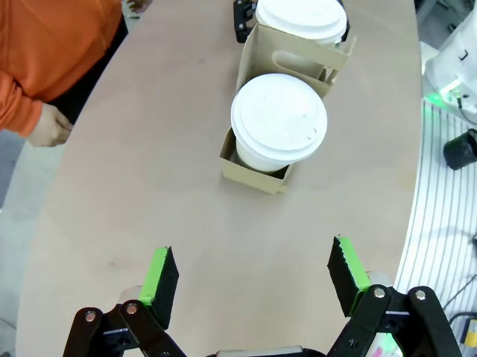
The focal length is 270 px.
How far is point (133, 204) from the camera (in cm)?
40.0
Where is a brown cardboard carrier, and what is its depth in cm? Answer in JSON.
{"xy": [272, 50], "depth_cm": 24.0}
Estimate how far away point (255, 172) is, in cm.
32.9
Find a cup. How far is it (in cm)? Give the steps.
Location: (279, 119)
Opposite edges: (233, 130), (325, 111)
Size in the image = √((325 − 233)² + (130 − 111)²) = 94 px
Physical size ≈ 8.9 cm
Distance = focal length × physical size ÷ size in the image = 270 × 8.9 ÷ 94 = 25.6 cm
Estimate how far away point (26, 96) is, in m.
0.377
